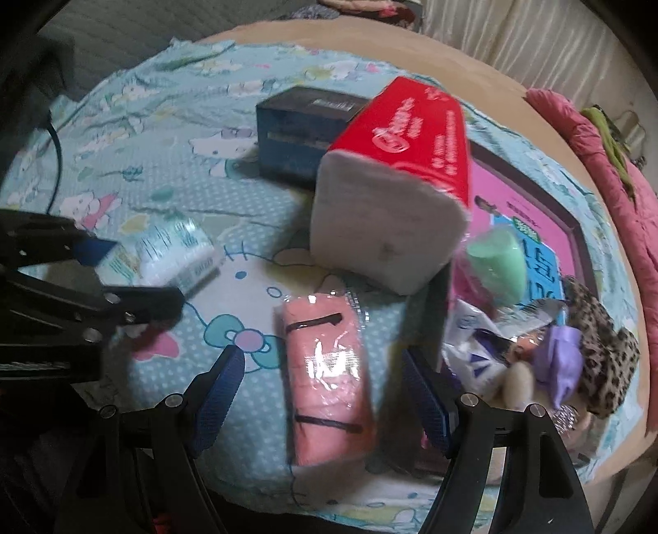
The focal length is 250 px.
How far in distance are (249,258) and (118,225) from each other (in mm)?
129

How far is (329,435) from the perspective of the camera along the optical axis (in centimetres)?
10.9

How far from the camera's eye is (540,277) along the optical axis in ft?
0.608

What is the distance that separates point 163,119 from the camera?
233 mm

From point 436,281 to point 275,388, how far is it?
12.0 cm

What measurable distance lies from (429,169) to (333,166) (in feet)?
0.139

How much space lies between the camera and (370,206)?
0.369 feet

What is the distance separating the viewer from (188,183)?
0.187 meters

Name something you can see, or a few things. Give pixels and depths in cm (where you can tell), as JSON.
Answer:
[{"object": "green roll", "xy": [497, 263], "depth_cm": 13.9}, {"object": "pink plastic-wrapped cloth roll", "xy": [327, 378], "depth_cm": 12.1}, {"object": "dark box", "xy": [571, 226]}, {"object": "leopard-print cloth", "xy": [604, 349]}, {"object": "big red tissue pack", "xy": [395, 185], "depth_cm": 9.8}]

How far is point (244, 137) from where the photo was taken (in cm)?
22.8

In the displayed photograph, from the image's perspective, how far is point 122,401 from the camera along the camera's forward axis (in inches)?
4.48

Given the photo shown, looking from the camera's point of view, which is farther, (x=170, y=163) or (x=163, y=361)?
(x=170, y=163)

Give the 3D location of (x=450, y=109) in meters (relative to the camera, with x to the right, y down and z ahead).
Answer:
(0.098, -0.133, 0.145)

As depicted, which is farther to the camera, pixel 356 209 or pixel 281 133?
pixel 281 133

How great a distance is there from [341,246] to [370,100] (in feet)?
0.469

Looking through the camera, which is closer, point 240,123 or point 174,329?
point 174,329

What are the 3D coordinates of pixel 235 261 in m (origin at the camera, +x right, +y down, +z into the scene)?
(-0.060, -0.013, 0.164)

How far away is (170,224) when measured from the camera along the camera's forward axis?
0.417 feet
